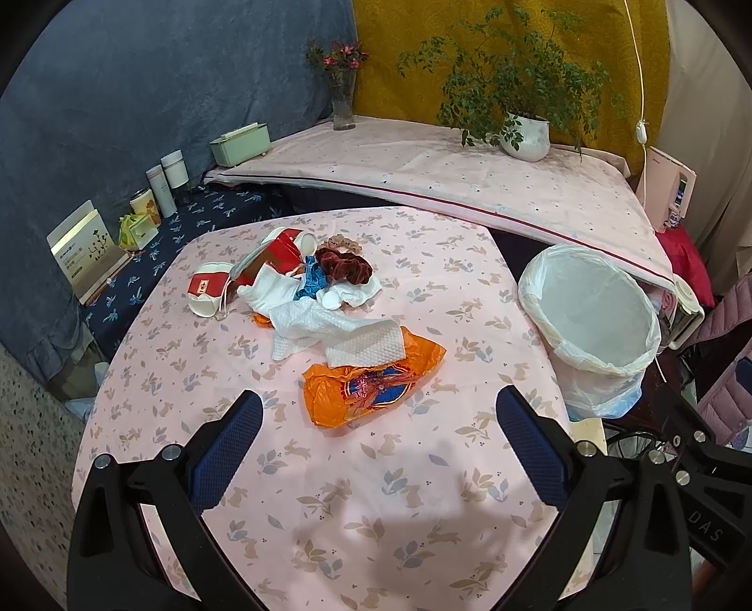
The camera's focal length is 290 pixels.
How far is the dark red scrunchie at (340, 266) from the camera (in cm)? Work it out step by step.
Actual size ≈ 6.7 cm
Opposite edges: (318, 261), (372, 273)
Size in pixels = √((372 − 318)² + (273 − 261)²) = 55 px
Distance from the camera = focal length × actual size ÷ size in pixels = 290 × 6.7 ÷ 55 = 35.3 cm
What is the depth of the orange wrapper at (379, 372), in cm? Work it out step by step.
Actual size ≈ 15.1 cm
Opposite edges: (305, 404), (442, 346)
Size in pixels = √((442 − 305)² + (404 − 346)²) = 149 px
Distance from the camera = focal length × actual size ÷ size in pixels = 290 × 15.1 ÷ 149 = 29.4 cm
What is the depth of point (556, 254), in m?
0.407
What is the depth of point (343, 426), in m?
0.269
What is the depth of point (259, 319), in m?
0.358
